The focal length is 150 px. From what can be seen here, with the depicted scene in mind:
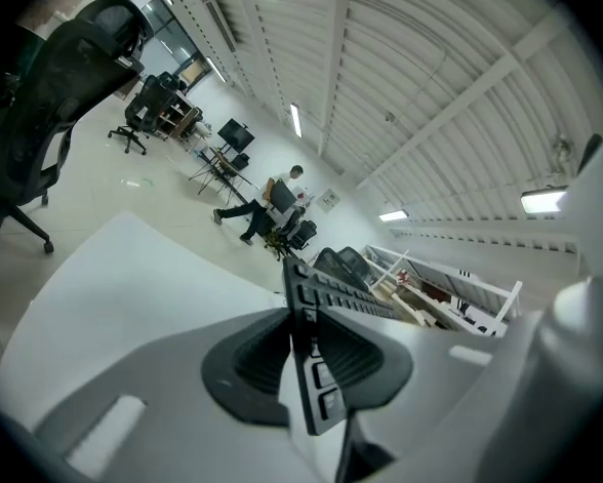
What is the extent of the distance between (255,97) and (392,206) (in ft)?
17.864

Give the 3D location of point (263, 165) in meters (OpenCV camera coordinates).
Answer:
(-1.102, -2.184, 4.091)

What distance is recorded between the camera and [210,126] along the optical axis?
132.33 inches

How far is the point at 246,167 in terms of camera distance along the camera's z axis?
13.371ft

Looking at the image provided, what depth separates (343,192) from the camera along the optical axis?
413.9 centimetres

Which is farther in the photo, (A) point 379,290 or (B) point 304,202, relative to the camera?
(B) point 304,202

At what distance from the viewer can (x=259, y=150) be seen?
4.041 m

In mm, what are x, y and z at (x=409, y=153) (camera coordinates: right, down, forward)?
(1671, -1328, 1901)

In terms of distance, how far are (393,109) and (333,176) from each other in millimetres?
2719

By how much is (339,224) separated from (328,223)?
0.319 m

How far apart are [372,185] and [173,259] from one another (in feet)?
13.783

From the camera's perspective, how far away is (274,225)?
3425 mm

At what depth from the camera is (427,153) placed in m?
1.628

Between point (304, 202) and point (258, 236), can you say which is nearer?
point (258, 236)

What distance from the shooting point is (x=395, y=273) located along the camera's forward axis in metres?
2.463

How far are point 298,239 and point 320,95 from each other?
286.9 cm

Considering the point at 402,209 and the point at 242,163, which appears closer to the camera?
the point at 402,209

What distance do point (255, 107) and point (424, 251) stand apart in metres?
6.293

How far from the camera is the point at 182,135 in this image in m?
3.365

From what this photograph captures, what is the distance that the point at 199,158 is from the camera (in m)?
3.712

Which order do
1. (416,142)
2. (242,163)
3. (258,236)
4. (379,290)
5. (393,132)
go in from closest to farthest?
(416,142) → (393,132) → (379,290) → (258,236) → (242,163)

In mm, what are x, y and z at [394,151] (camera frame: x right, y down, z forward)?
(1549, -1473, 2123)

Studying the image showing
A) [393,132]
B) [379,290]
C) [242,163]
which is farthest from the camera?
[242,163]
